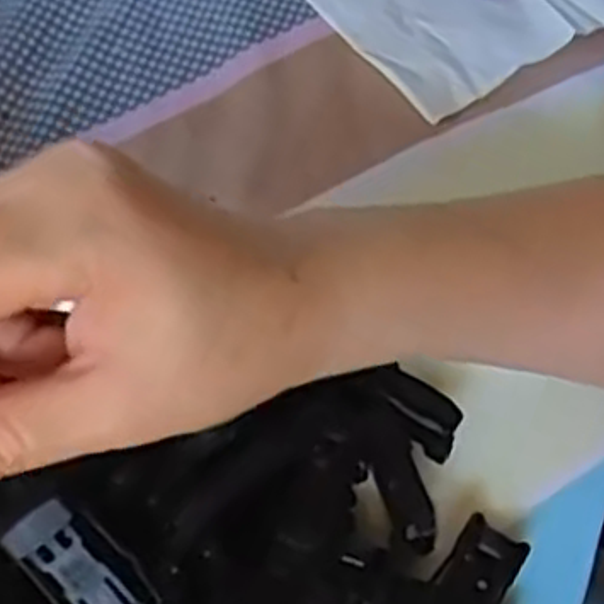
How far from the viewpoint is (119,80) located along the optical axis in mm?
455

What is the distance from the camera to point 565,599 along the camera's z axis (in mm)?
327

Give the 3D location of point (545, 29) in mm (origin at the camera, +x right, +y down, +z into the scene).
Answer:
(105, -118, 442)

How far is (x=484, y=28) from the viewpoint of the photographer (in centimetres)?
44.5

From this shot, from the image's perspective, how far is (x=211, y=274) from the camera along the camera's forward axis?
24.5cm

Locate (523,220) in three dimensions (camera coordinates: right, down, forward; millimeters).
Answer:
(65, -24, 304)

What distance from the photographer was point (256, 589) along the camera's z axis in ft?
0.984

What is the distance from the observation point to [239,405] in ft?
0.868

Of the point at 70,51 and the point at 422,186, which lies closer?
the point at 422,186

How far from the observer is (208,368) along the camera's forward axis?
25.3cm

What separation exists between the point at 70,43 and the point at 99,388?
0.867 ft

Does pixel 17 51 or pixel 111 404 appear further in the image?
pixel 17 51

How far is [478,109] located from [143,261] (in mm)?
222

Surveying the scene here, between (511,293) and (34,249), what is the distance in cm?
13.3

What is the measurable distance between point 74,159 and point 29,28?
0.256 m

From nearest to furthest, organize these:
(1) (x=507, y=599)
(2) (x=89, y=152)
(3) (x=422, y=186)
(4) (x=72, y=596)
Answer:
(2) (x=89, y=152) < (4) (x=72, y=596) < (1) (x=507, y=599) < (3) (x=422, y=186)

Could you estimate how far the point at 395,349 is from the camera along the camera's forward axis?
0.953 ft

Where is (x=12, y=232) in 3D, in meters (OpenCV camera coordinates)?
(-0.060, -0.015, 0.232)

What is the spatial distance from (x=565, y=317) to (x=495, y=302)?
2.7 centimetres

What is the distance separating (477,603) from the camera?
325mm

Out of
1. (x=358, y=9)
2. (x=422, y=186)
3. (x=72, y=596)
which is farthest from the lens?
(x=358, y=9)

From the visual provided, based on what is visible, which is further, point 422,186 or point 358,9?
point 358,9

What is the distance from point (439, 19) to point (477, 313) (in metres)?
0.197
